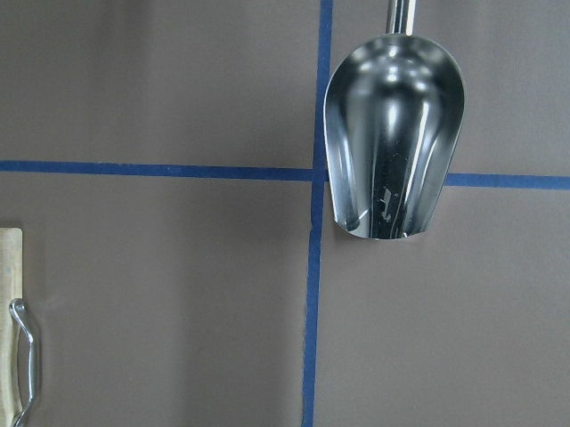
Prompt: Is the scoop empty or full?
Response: The scoop is empty.

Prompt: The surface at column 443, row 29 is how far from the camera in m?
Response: about 0.324 meters

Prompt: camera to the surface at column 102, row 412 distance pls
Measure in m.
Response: about 0.358 meters

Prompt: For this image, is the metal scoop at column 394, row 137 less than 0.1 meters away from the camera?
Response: no

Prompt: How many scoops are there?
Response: Just one.

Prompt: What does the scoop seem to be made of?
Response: It seems to be made of shiny metal.

